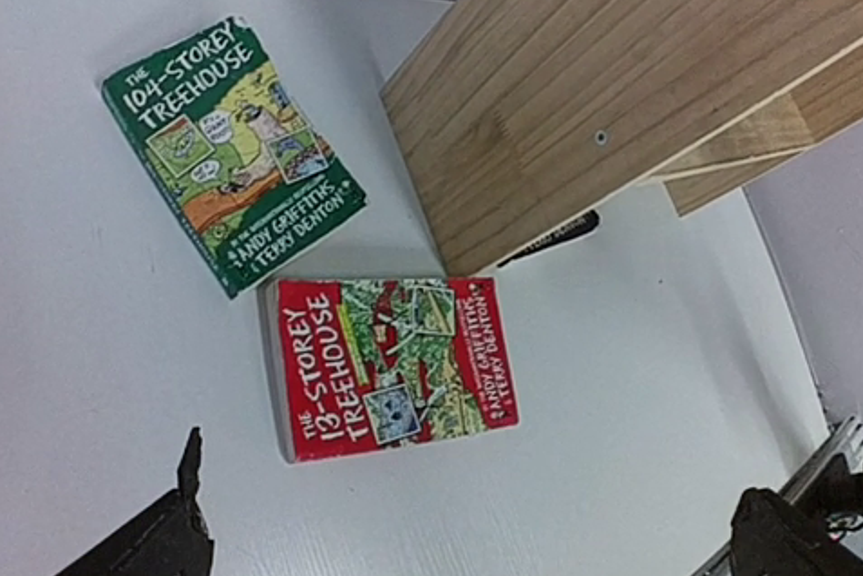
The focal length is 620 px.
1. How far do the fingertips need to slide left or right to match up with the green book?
0.165m to the left
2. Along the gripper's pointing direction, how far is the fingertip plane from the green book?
0.349m
